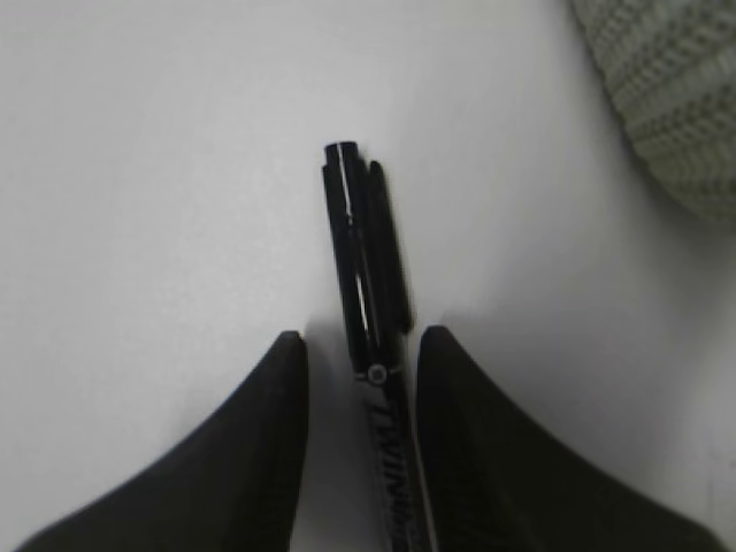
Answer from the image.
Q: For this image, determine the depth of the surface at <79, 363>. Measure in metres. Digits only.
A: 0.13
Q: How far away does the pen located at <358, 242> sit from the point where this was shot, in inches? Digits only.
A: 5
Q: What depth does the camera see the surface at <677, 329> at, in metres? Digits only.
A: 0.12
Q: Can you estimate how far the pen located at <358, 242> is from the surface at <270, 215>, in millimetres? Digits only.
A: 22
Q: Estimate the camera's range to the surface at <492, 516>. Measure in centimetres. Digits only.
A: 6
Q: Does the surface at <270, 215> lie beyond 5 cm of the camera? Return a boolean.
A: True
